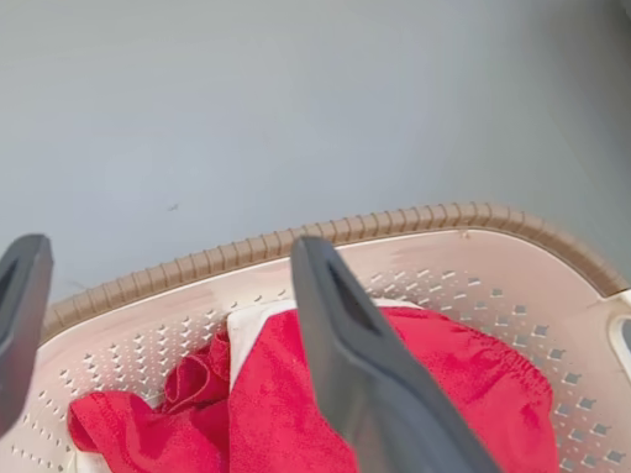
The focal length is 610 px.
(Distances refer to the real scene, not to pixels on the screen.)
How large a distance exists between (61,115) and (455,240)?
0.957 feet

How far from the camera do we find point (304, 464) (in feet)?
0.912

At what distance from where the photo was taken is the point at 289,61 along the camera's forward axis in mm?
497

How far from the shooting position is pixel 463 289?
1.061ft

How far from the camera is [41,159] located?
1.314ft

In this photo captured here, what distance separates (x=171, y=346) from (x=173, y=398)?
0.045m

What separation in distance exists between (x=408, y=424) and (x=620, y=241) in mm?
474

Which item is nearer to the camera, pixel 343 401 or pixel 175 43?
pixel 343 401

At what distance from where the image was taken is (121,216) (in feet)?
1.314

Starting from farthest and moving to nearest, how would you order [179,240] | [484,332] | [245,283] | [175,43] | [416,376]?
[175,43]
[179,240]
[484,332]
[245,283]
[416,376]

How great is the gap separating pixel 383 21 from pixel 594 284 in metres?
0.322

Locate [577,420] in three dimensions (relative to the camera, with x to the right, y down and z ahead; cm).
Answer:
(12.0, 8.7, 32.4)

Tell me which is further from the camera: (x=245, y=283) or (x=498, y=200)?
(x=498, y=200)

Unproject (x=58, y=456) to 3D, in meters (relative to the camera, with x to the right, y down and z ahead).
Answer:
(-0.129, 0.114, 0.288)

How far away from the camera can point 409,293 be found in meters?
0.327

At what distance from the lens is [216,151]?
443 mm

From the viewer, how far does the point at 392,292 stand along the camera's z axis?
32.1cm

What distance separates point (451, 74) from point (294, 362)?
335mm

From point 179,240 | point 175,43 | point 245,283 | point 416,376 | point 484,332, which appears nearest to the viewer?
point 416,376

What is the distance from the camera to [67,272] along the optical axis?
14.66 inches

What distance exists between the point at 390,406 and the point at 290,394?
0.695ft

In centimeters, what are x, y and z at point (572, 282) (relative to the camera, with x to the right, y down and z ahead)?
(11.1, 2.0, 30.6)

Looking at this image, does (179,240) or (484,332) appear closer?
(484,332)
